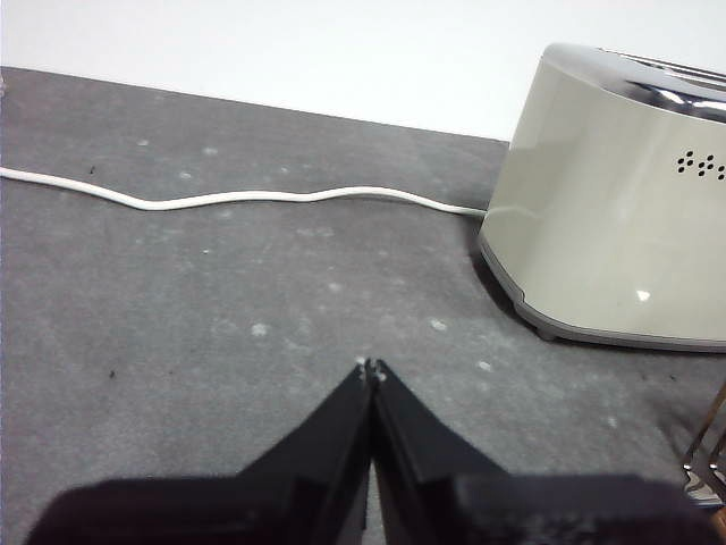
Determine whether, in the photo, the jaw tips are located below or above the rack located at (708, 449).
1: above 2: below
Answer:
1
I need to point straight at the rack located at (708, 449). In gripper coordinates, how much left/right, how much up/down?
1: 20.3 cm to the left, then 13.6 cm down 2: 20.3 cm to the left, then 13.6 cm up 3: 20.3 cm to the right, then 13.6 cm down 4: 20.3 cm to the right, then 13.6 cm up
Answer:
3
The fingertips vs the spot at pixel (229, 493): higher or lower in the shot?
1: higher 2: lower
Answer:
1
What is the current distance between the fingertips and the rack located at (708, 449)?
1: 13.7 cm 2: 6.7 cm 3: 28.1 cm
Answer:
3
